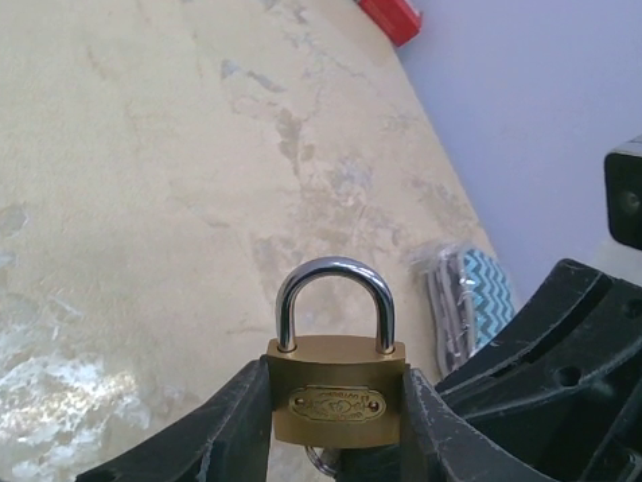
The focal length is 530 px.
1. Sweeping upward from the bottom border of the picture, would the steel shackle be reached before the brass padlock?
no
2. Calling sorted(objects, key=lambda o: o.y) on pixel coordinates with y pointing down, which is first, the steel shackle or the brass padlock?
the steel shackle
